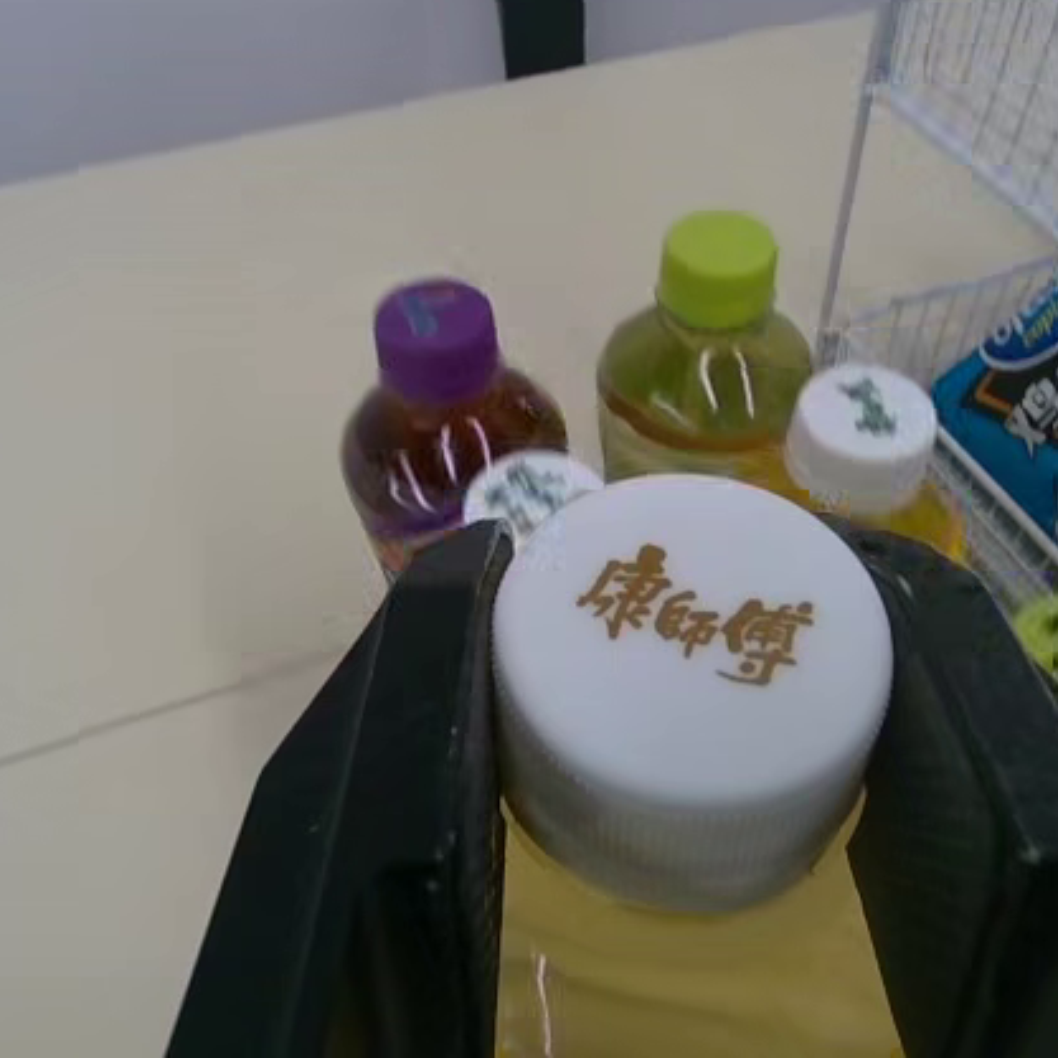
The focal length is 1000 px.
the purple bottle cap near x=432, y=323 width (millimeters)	28
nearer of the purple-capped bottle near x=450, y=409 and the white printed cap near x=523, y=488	white printed cap
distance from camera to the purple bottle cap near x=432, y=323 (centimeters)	23
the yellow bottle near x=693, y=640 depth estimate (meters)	0.08
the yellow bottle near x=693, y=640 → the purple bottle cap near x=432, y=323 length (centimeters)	17
